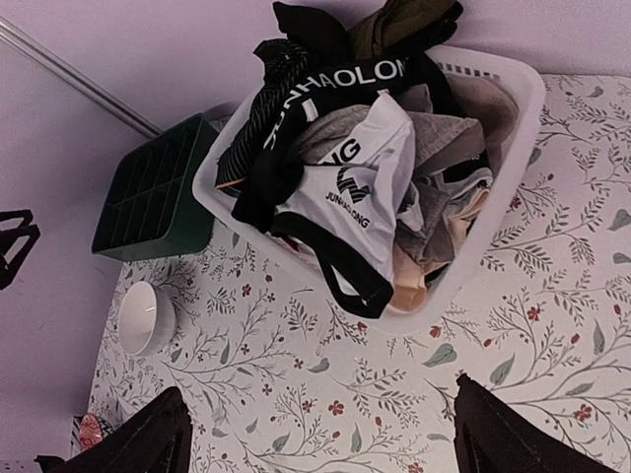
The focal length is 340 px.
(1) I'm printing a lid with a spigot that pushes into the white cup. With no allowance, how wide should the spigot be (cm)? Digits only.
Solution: 11
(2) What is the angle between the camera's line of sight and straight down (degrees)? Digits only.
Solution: 38
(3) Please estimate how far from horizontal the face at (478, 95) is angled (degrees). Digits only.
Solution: 44
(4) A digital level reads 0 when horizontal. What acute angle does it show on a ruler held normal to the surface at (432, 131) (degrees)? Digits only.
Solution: 59
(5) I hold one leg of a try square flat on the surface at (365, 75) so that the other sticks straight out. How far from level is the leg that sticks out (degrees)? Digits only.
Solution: 39
